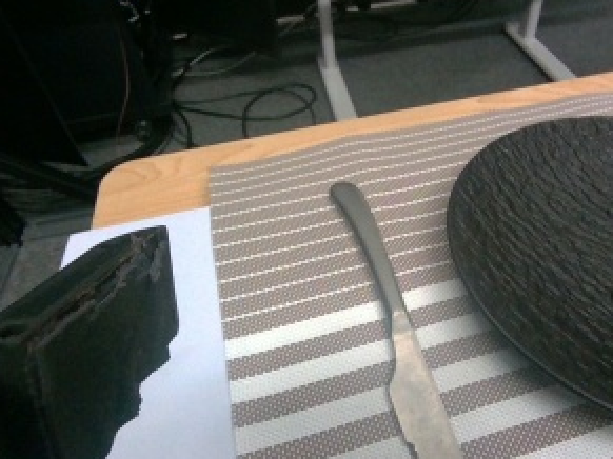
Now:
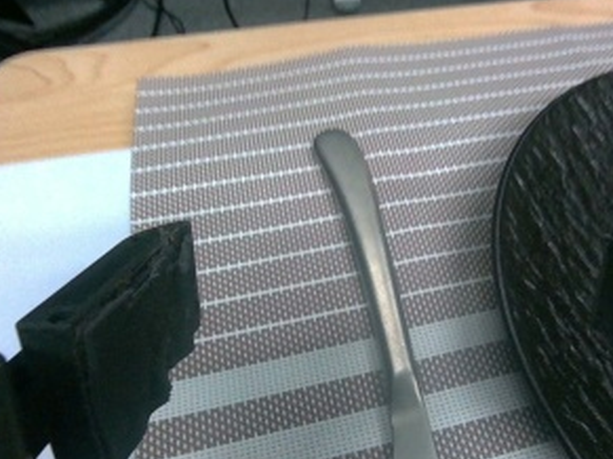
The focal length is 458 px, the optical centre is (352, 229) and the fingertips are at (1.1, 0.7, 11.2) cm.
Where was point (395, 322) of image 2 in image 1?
[392, 286]
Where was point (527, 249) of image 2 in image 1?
[472, 232]
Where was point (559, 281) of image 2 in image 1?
[495, 251]
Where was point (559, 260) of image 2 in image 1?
[494, 239]
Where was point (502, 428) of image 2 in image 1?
[468, 344]
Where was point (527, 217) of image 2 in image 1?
[471, 215]
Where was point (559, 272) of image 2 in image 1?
[495, 245]
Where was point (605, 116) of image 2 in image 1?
[520, 155]
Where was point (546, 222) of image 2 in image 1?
[484, 217]
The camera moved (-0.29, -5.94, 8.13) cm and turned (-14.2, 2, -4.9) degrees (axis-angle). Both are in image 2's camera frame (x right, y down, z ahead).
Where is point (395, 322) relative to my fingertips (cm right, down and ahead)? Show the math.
Same point in image 1: (392, 286)
Lens distortion: small
With the camera's turn undone = (392, 286) rotated by (14.2, -2, 4.9) degrees = (376, 175)
Parallax in y = 175 - 322 = -147 px
Pixels from centre = 175 - 229 = -54 px
Depth = (focal length * move down - pixels from centre * move ahead) / parallax = (458 * (-5.94) - (-54) * 8.13) / (-147) = (-2720.52 - (-439.02)) / (-147) = -2281.5 / (-147) = 15.5 cm
Right of the camera = (x - centre x) * depth / focal length = (395 - 352) * 15.5 / 458 = 1.5 cm
Down from the camera = (y - centre y) * depth / focal length = (322 - 229) * 15.5 / 458 = 3.1 cm
Offset = (right, down, depth) - fingertips = (1.5, 3.1, 15.5) - (1.1, 0.7, 11.2) = (0.4, 2.4, 4.3) cm
Is that point where the fingertips would close? no
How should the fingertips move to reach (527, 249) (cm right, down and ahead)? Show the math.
Same point in image 1: (472, 232)
Lens distortion: small
With the camera's turn undone = (472, 232) rotated by (14.2, -2, 4.9) degrees = (462, 127)
Parallax in y = 127 - 249 = -122 px
Pixels from centre = 127 - 229 = -102 px
Depth = (focal length * move down - pixels from centre * move ahead) / parallax = (458 * (-5.94) - (-102) * 8.13) / (-122) = (-2720.52 - (-829.26)) / (-122) = -1891.26 / (-122) = 15.5 cm
Right of the camera = (x - centre x) * depth / focal length = (527 - 352) * 15.5 / 458 = 5.9 cm
Down from the camera = (y - centre y) * depth / focal length = (249 - 229) * 15.5 / 458 = 0.7 cm
Offset = (right, down, depth) - fingertips = (5.9, 0.7, 15.5) - (1.1, 0.7, 11.2) = (4.8, 0.0, 4.3) cm
Is that point where the fingertips would close? no
